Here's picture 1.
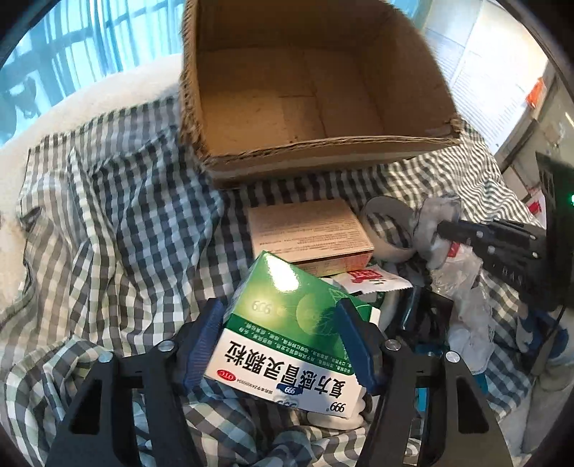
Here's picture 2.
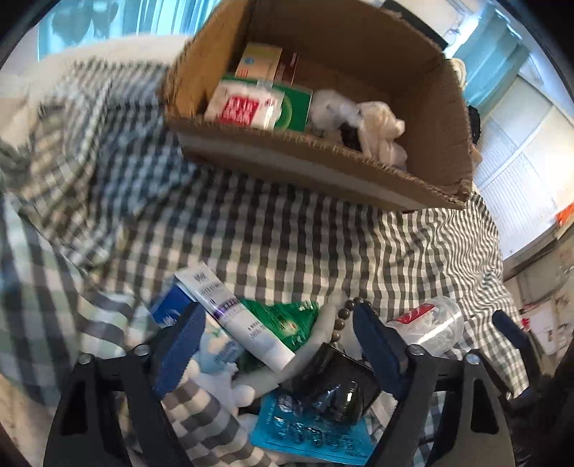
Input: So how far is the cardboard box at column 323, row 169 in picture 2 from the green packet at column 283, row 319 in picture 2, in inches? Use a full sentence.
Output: A string stretched from the cardboard box at column 323, row 169 in picture 2 to the green packet at column 283, row 319 in picture 2 would measure 5.4 inches.
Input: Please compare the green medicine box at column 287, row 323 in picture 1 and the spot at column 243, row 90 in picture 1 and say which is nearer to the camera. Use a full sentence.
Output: Comparing the green medicine box at column 287, row 323 in picture 1 with the spot at column 243, row 90 in picture 1, the nearer to the camera is the green medicine box at column 287, row 323 in picture 1.
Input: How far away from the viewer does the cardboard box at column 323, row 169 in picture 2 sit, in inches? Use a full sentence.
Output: Relative to the camera, the cardboard box at column 323, row 169 in picture 2 sits at a depth of 6.7 inches.
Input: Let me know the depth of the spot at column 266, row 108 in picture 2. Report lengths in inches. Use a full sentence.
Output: From where the picture was taken, the spot at column 266, row 108 in picture 2 is about 6.9 inches away.
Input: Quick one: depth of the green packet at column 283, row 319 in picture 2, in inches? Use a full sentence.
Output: The estimated depth of the green packet at column 283, row 319 in picture 2 from the camera is 7.6 inches.
